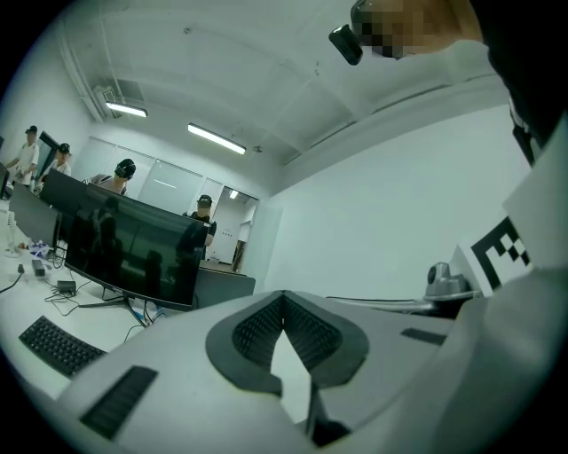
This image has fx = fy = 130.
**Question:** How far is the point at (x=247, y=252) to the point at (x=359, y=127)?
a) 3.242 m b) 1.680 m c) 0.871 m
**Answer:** a)

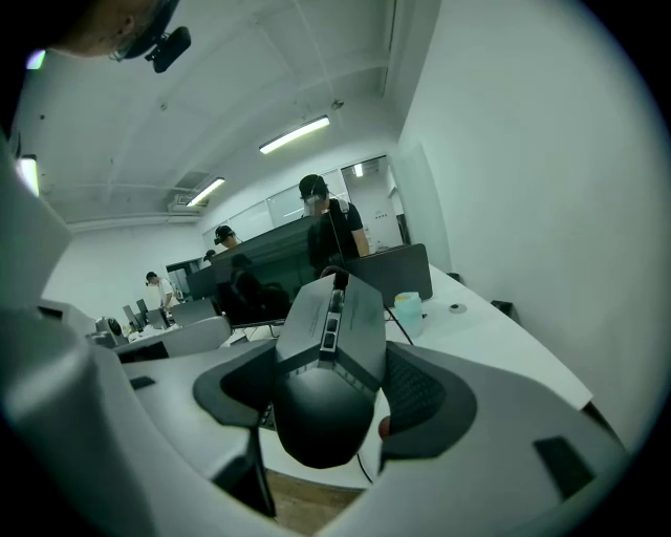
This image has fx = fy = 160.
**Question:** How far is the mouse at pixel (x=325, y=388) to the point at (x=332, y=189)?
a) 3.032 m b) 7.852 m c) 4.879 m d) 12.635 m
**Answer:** a)

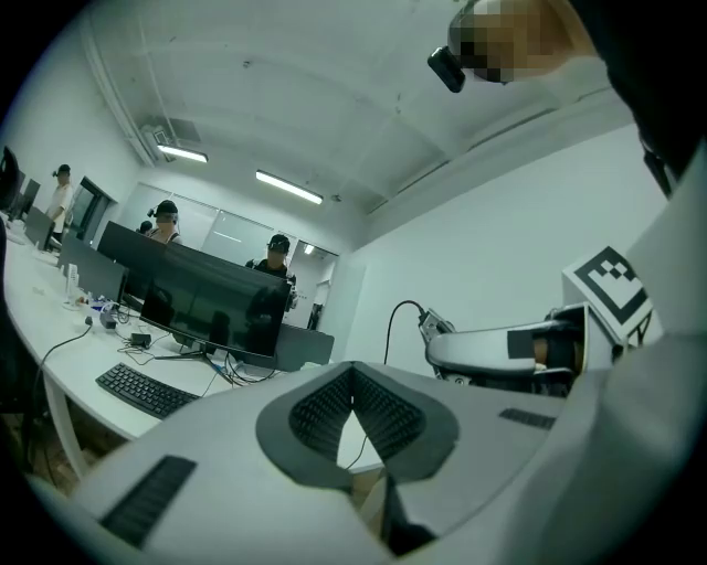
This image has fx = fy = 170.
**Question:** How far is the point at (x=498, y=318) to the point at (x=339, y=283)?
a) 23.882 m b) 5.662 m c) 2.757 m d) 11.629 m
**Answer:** c)

